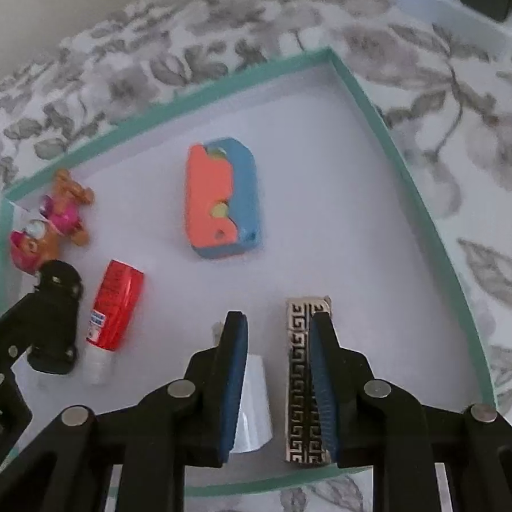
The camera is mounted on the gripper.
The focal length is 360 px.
Does the orange-and-blue case at (223, 198) measure wider than 0.06 metres?
No.
Horizontally in the photo, is the path from the white plug at (255, 405) to the black toy car at (62, 318) to the right or to the left?
Left.
Does the red-and-white tube at (111, 313) have to shift right or left so it's in the horizontal middle of the photo?
Right.
Which side of the image would the black toy car at (62, 318) move toward on its way to the orange-and-blue case at (223, 198), the left or the right?
Right.
To get the red-and-white tube at (111, 313) to the orange-and-blue case at (223, 198), which way does it have to go in the frame: down or up?
Up.
Up or down in the image: which way must the red-and-white tube at (111, 313) move to reach the white plug at (255, 405)?
Down.
